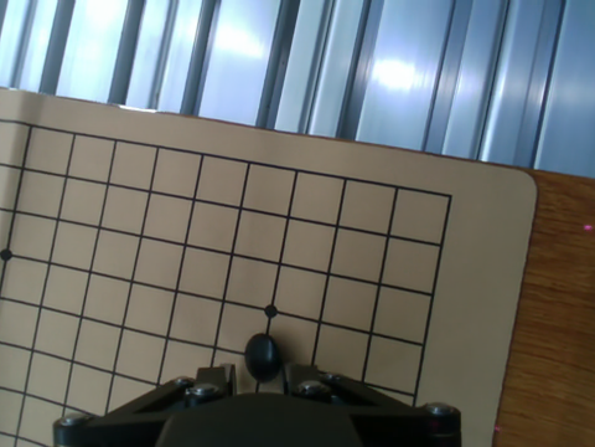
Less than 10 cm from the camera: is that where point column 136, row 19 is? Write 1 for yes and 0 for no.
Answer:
0
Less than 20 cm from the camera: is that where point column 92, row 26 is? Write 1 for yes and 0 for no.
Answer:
0
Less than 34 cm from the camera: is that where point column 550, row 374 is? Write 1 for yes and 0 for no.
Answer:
1
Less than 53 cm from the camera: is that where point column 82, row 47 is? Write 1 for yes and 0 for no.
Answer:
1
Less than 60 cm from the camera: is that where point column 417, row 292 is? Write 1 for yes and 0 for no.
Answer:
1
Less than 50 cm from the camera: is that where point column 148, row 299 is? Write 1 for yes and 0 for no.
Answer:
1
